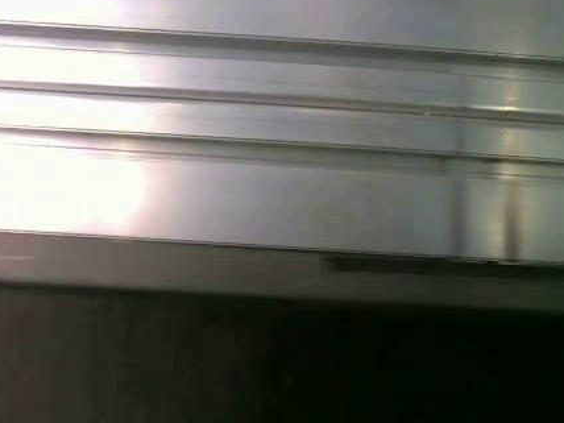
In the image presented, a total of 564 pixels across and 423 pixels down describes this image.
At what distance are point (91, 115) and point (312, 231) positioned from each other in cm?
9.8

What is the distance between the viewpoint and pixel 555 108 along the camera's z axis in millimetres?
200

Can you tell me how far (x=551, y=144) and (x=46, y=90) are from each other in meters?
0.201

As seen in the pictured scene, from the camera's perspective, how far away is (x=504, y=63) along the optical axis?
202 mm

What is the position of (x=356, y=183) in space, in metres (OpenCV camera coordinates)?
(0.030, -0.011, 0.207)

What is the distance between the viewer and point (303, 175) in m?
0.209

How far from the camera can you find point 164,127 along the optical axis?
0.691 feet

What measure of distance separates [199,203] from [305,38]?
76 mm

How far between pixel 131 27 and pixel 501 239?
0.167 metres

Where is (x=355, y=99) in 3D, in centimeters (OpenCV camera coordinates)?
(2.9, -4.4, 20.6)

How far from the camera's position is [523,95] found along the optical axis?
20.1 centimetres

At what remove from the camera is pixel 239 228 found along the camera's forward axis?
0.209 meters

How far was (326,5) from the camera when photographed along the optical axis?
8.03 inches

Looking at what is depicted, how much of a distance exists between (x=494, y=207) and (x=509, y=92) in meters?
0.046

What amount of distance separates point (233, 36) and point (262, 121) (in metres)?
0.034

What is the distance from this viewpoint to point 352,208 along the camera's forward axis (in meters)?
0.207

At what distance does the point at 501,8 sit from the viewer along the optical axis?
20.0 centimetres

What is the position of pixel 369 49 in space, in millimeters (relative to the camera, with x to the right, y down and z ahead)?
(34, -63, 203)
